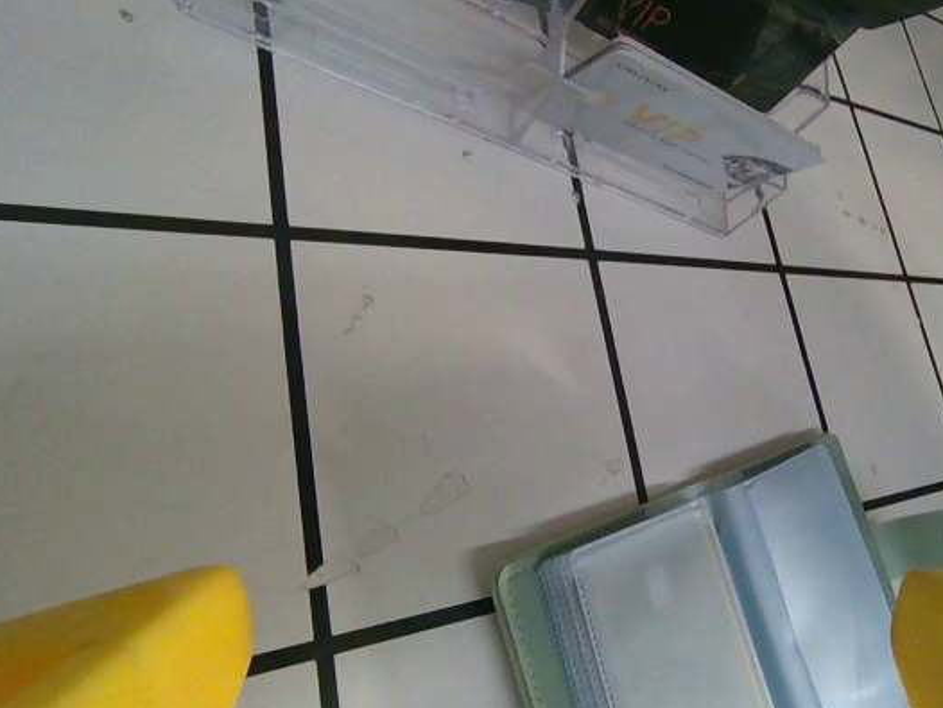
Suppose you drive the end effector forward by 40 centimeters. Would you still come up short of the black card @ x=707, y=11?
No
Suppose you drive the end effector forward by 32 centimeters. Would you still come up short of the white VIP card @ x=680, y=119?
No
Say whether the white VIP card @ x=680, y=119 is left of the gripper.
No
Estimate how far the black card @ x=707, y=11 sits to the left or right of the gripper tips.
2 inches right
